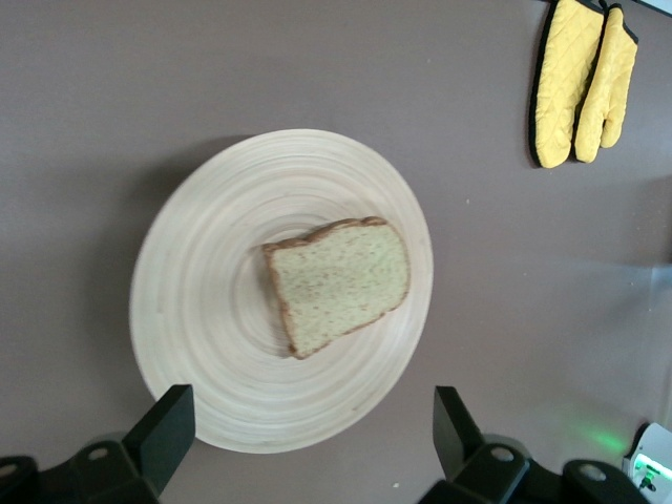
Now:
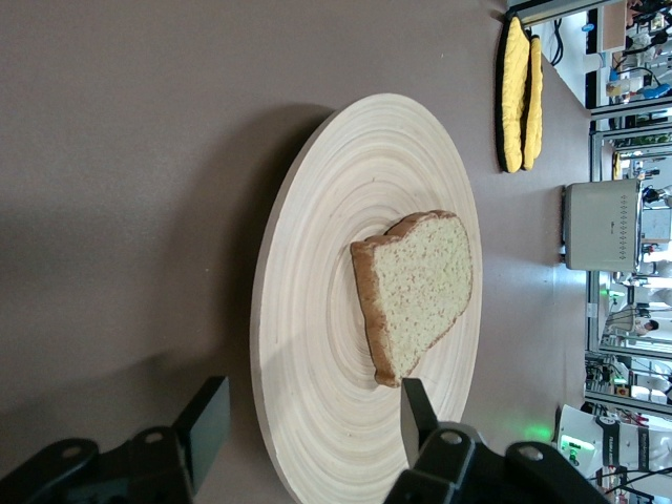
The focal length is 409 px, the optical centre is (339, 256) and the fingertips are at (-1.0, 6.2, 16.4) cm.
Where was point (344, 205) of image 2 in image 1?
[251, 215]
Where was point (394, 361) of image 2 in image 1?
[296, 339]
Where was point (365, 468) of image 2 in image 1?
[263, 413]
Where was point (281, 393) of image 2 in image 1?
[163, 345]
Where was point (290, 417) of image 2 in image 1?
[172, 362]
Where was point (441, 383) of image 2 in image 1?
[369, 365]
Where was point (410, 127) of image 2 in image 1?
[325, 151]
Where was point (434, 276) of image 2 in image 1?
[354, 275]
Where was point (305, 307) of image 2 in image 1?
[201, 290]
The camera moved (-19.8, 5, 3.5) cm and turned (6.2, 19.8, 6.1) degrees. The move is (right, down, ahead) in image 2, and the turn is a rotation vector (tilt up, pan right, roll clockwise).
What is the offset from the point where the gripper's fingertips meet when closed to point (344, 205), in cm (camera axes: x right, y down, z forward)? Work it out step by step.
In image 1: (251, 215)
Lens distortion: small
Without the rotation = (251, 215) rotated by (-6.2, -19.8, -6.1) degrees = (83, 276)
Parallax in x = 83 - 344 = -261 px
Pixels from centre = 83 - 339 = -256 px
Depth = (focal length * move right - pixels from centre * move ahead) / parallax = (409 * (-19.8) - (-256) * 3.5) / (-261) = (-8098.2 - (-896)) / (-261) = -7202.2 / (-261) = 27.6 cm
Right of the camera = (x - centre x) * depth / focal length = (344 - 339) * 27.6 / 409 = 0.3 cm
Down from the camera = (y - centre y) * depth / focal length = (205 - 256) * 27.6 / 409 = -3.4 cm
From the fingertips = (right, down, depth) - fingertips = (0.3, -3.4, 27.6) - (-1.0, 6.2, 16.4) = (1.3, -9.6, 11.2) cm
Between the fingers? no
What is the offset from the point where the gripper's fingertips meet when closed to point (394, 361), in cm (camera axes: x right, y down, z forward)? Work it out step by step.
In image 1: (296, 339)
Lens distortion: small
Without the rotation = (296, 339) rotated by (-6.2, -19.8, -6.1) degrees = (151, 411)
Parallax in x = 151 - 394 = -243 px
Pixels from centre = 151 - 339 = -188 px
Depth = (focal length * move right - pixels from centre * move ahead) / parallax = (409 * (-19.8) - (-188) * 3.5) / (-243) = (-8098.2 - (-658)) / (-243) = -7440.2 / (-243) = 30.6 cm
Right of the camera = (x - centre x) * depth / focal length = (394 - 339) * 30.6 / 409 = 4.1 cm
Down from the camera = (y - centre y) * depth / focal length = (361 - 256) * 30.6 / 409 = 7.9 cm
From the fingertips = (right, down, depth) - fingertips = (4.1, 7.9, 30.6) - (-1.0, 6.2, 16.4) = (5.1, 1.7, 14.2) cm
Between the fingers? no
